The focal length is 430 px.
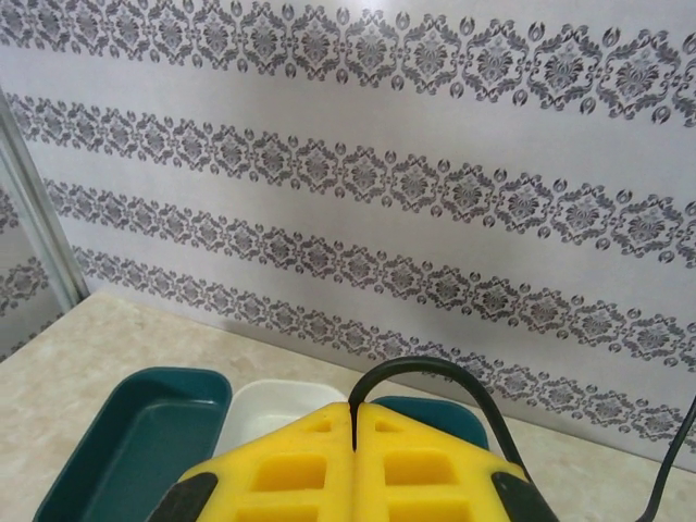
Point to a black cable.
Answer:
(435,368)

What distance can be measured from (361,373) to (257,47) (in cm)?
48.8

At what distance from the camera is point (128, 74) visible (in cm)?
53.8

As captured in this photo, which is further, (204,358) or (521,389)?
(204,358)

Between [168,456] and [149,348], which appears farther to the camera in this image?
[149,348]

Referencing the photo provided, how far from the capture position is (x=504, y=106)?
41.1 cm

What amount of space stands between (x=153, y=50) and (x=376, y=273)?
387 millimetres

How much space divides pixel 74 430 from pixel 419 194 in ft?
1.88

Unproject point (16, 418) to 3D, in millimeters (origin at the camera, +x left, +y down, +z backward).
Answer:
(477, 220, -609)

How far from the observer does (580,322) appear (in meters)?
0.51

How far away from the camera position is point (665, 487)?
0.55 metres

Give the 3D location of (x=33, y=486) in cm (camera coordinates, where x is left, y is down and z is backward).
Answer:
(39.6, 27.8, -53.3)

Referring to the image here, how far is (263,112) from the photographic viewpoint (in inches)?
19.82

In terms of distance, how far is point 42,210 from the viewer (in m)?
0.73

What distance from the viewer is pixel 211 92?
51.3 centimetres

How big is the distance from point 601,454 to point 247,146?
2.074ft

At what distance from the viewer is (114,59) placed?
1.743 feet

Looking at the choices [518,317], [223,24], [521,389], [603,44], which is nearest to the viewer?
[603,44]
